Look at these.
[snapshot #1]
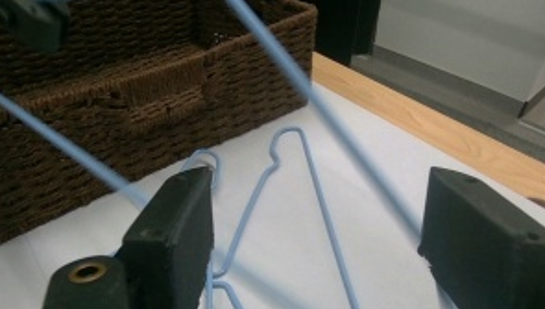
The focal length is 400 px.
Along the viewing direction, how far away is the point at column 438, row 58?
About 1.822 m from the camera.
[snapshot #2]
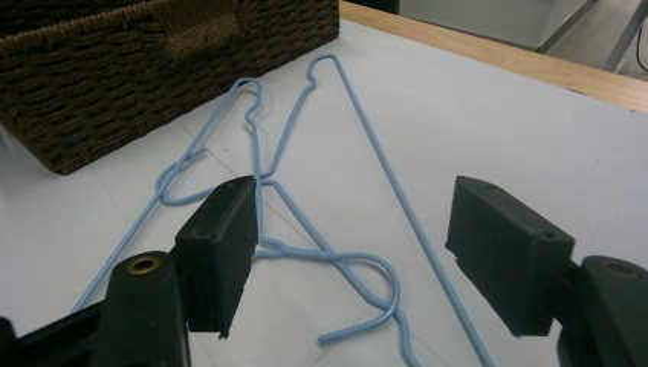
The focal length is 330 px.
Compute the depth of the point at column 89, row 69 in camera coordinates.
Looks like 0.283 m.
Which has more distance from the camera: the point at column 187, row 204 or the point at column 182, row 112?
My answer is the point at column 182, row 112.
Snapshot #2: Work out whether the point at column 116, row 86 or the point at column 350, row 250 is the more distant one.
The point at column 116, row 86 is further away.
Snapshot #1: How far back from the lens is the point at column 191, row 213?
It's about 0.080 m away.
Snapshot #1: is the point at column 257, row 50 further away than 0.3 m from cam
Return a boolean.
true
